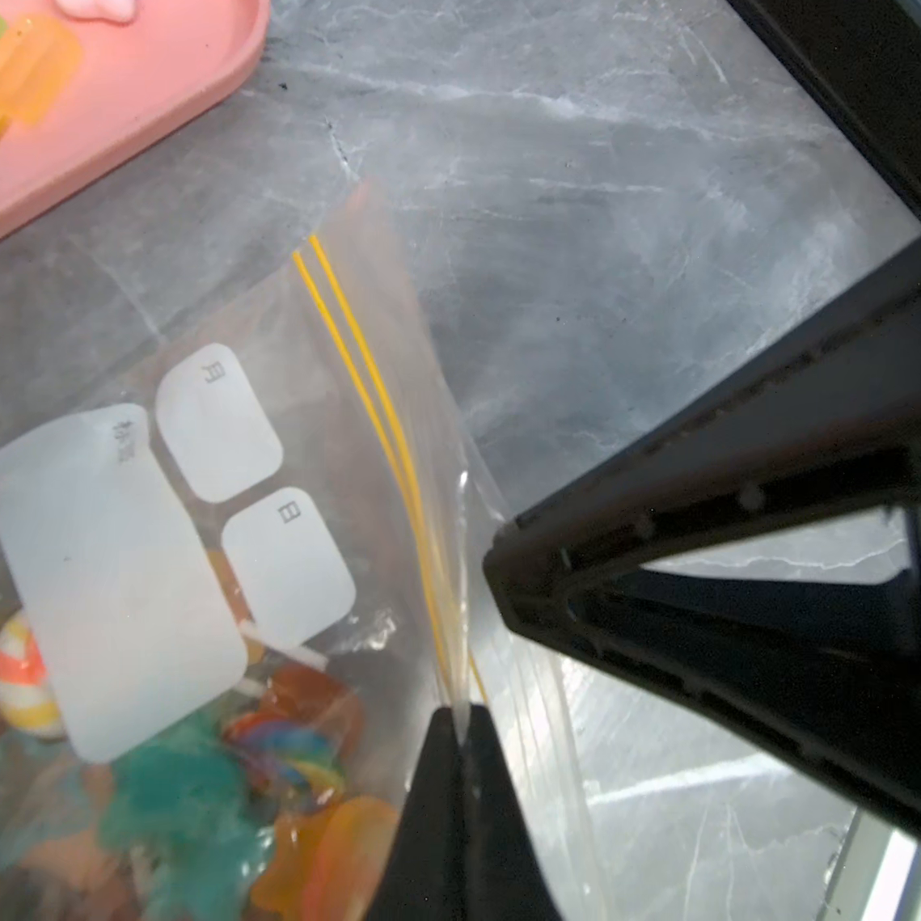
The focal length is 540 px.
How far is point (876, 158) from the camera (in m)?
0.229
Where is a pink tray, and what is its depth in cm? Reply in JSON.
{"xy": [166, 66], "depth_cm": 14.5}
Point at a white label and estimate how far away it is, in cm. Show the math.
Location: (133, 623)
Edges: (60, 418), (168, 724)
Size in the image = √((168 − 60)² + (724 − 418)²) = 324 px
Real size ≈ 6.5 cm
Depth = focal length × real size / size in the image = 540 × 6.5 / 324 = 10.8 cm
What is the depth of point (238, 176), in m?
0.147
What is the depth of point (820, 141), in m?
0.227
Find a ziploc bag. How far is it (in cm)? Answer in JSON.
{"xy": [90, 696], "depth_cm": 10.0}
